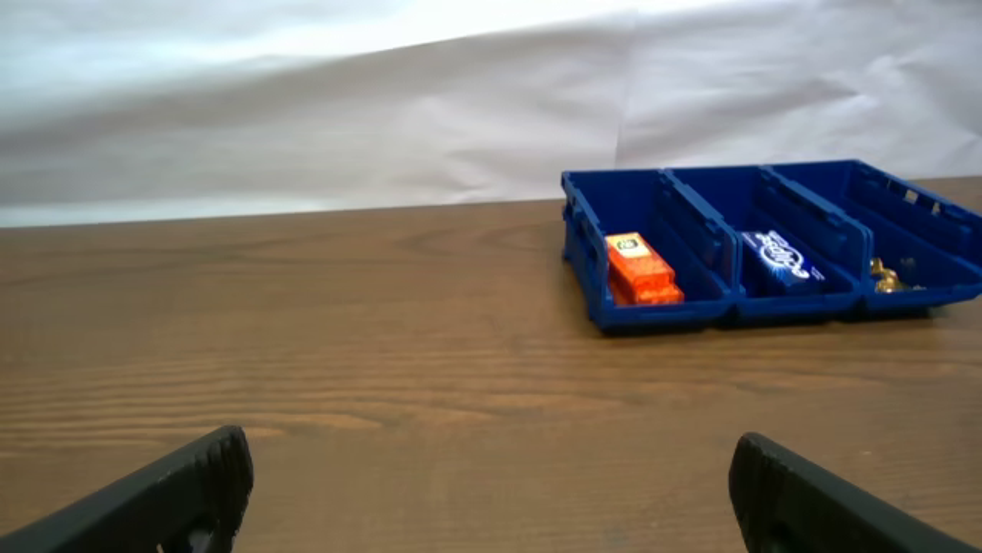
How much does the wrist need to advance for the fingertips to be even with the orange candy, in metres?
About 0.296 m along the axis.
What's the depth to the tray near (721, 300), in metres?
I'd say 0.366 m.
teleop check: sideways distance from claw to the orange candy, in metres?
I'd say 0.109 m to the right.
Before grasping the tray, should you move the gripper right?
Yep.
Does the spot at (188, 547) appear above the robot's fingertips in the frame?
Nope.
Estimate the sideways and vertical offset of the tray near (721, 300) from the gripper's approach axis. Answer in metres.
It's 0.162 m to the right and 0.104 m down in the gripper's frame.
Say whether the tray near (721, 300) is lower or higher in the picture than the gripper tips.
The tray near (721, 300) is higher in the picture.
